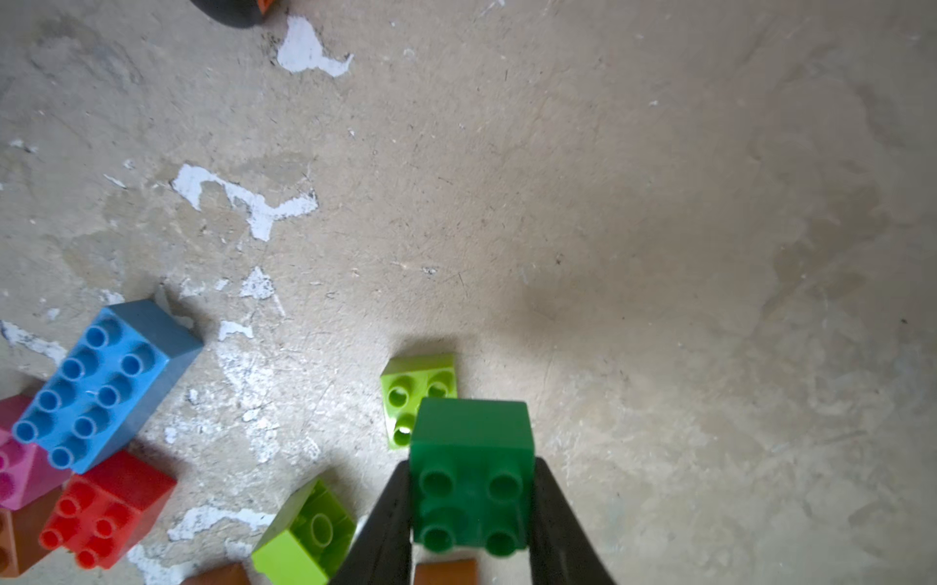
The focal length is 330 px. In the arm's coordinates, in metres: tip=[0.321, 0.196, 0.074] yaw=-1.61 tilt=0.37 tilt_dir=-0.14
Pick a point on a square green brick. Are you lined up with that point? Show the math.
Square green brick: at (472, 441)
Spot straight below the gripper: (468, 479)
Error right in the image ≈ 0.000 m
Error up in the image ≈ 0.016 m
Image right, in the arm's axes = (cos(yaw), sin(yaw)) = (cos(-1.61), sin(-1.61)) = (-0.039, -0.999)
Image up, in the arm's axes = (-sin(yaw), cos(yaw)) = (0.999, -0.039)
Move = error right × image right + error up × image up = 0.000 × (-0.039, -0.999) + 0.016 × (0.999, -0.039) = (0.016, -0.001) m
Target = tip + move = (0.321, 0.196) + (0.016, -0.001) = (0.337, 0.195) m
Length of the move = √(0.016² + (-0.001)²) = 0.016 m
Lined up (within 0.02 m)? 0.016 < 0.02, so yes
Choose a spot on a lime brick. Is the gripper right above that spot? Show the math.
Lime brick: at (415, 384)
Spot straight below the gripper: (468, 479)
Error right in the image ≈ -0.020 m
Error up in the image ≈ 0.009 m
Image right, in the arm's axes = (cos(yaw), sin(yaw)) = (cos(-1.61), sin(-1.61)) = (-0.039, -0.999)
Image up, in the arm's axes = (-sin(yaw), cos(yaw)) = (0.999, -0.039)
Move = error right × image right + error up × image up = -0.020 × (-0.039, -0.999) + 0.009 × (0.999, -0.039) = (0.010, 0.020) m
Target = tip + move = (0.321, 0.196) + (0.010, 0.020) = (0.331, 0.216) m
Length of the move = √(0.010² + 0.020²) = 0.022 m
Lined up (within 0.02 m)? 0.022 ≥ 0.02, so no
